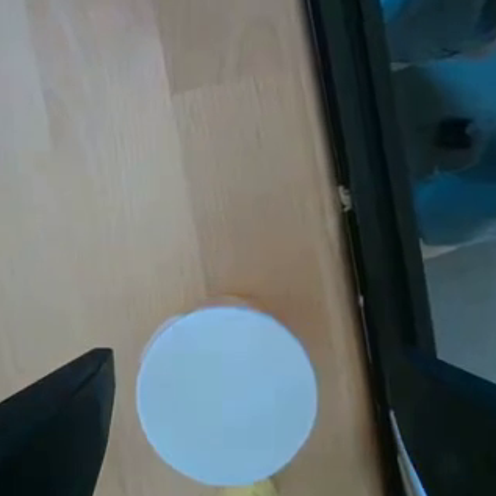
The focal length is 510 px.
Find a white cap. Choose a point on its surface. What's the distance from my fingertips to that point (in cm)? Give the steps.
Where the fingertips would meet: pixel (248, 375), depth ≈ 11.0 cm
White cap: pixel (226, 377), depth ≈ 12.8 cm
Ahead = object depth − fingertip depth = 12.8 − 11.0 = 1.8 cm
Right of the fingertips ≈ -0.4 cm
Down from the fingertips ≈ 0.4 cm
Distance = √(ahead² + right² + down²) = √(1.8² + (-0.4)² + 0.4²) = 1.9 cm
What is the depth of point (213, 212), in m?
0.19
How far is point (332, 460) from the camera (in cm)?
19.2
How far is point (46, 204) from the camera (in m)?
0.19
